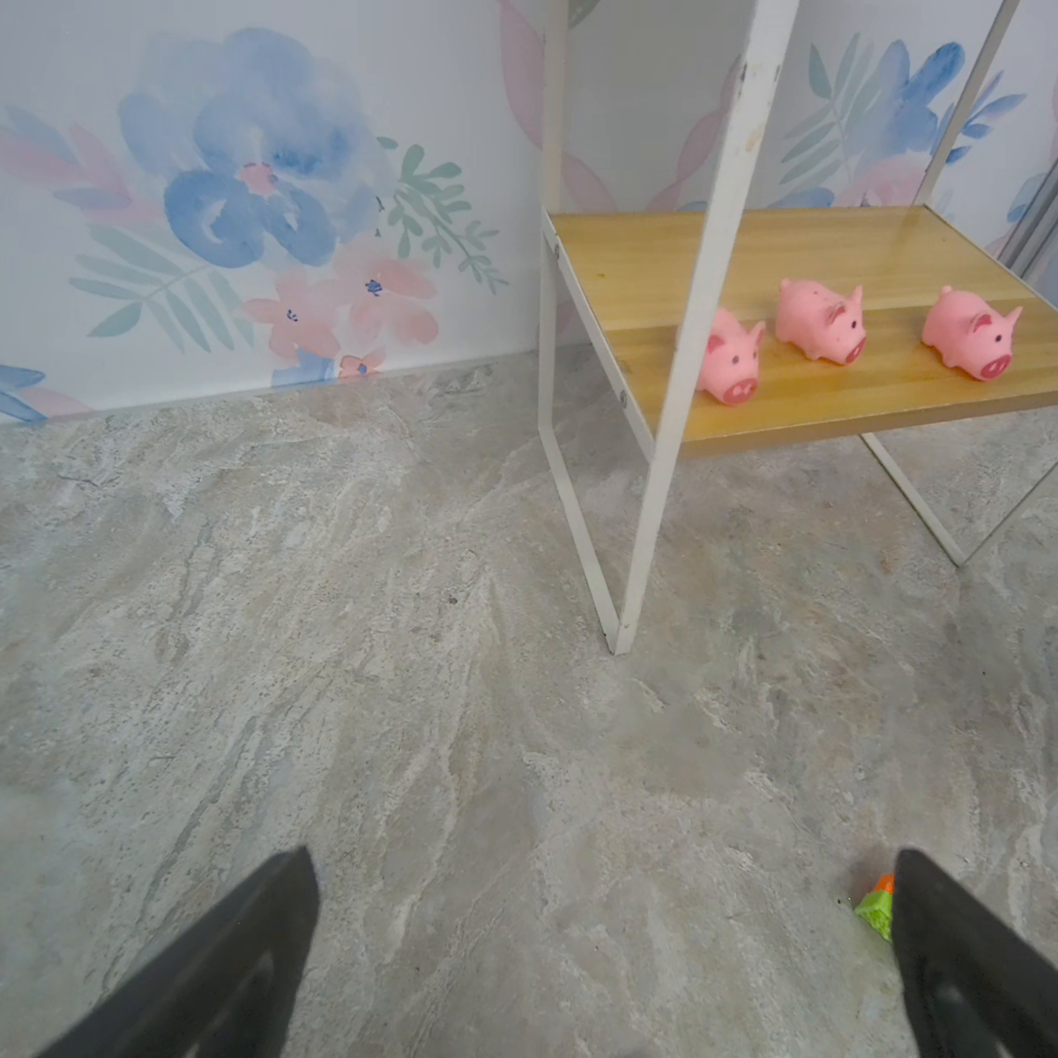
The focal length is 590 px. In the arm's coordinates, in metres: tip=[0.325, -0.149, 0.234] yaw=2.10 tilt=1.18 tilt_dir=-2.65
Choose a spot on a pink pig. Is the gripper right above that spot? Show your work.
Pink pig: at (966, 328)
Spot straight below the gripper: (542, 1015)
Offset right in the image ≈ 0.192 m
Offset up in the image ≈ 0.245 m
Image right, in the arm's axes = (cos(yaw), sin(yaw)) = (cos(2.10), sin(2.10)) = (-0.505, 0.863)
Image up, in the arm's axes = (-sin(yaw), cos(yaw)) = (-0.863, -0.505)
Move = offset right × image right + offset up × image up = 0.192 × (-0.505, 0.863) + 0.245 × (-0.863, -0.505) = (-0.308, 0.042) m
Target = tip + move = (0.325, -0.149) + (-0.308, 0.042) = (0.017, -0.107) m
Distance to move = √((-0.308)² + 0.042²) = 0.311 m
Lined up (within 0.02 m)? 0.311 ≥ 0.02, so no
